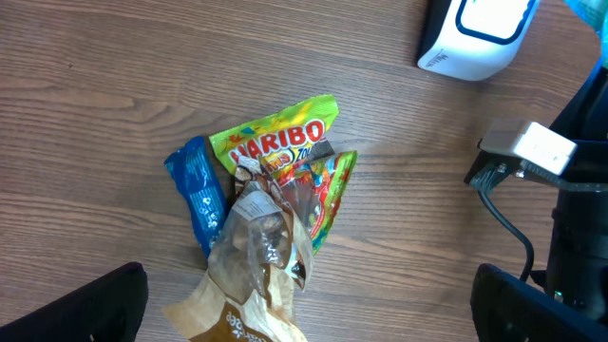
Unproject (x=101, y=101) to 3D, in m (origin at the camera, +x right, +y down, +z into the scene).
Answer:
(-0.225, -0.078, 0.337)

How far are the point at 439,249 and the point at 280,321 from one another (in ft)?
0.76

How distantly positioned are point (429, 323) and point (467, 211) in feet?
0.50

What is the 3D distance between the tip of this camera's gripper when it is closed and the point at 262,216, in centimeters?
18.3

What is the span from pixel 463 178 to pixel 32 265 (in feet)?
1.68

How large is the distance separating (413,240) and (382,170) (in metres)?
0.10

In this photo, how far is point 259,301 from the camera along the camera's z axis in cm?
25.9

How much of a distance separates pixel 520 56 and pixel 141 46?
0.46 meters

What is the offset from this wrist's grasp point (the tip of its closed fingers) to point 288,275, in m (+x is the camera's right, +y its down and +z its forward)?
(-0.015, 0.060, 0.184)

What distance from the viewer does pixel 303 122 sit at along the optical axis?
0.32m

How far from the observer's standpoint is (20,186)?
0.33m

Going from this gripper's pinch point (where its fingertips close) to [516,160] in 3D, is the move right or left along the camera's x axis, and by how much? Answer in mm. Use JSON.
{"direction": "right", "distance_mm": 146}

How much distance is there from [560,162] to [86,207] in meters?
0.44

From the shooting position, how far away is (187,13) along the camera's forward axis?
34.3cm

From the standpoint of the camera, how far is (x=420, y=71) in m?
0.38

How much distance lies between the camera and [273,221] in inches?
10.84

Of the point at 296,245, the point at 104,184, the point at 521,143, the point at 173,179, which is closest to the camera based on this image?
the point at 521,143

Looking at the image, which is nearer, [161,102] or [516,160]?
[516,160]

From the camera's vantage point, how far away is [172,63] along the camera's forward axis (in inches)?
13.52

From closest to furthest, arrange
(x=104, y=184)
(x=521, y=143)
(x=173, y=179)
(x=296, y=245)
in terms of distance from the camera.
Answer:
(x=521, y=143) → (x=296, y=245) → (x=173, y=179) → (x=104, y=184)

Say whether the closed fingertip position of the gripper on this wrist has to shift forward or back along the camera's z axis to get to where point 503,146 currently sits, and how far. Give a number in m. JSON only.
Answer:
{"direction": "forward", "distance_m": 0.120}

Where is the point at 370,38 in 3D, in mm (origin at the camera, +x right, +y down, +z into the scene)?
(78, -160, 367)

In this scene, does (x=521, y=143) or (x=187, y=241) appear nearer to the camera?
(x=521, y=143)

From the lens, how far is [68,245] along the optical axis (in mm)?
340

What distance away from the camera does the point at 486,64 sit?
33.3 cm

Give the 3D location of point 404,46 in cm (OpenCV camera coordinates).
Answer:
(12.0, -15.3, 37.2)

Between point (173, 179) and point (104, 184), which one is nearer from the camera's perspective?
point (173, 179)
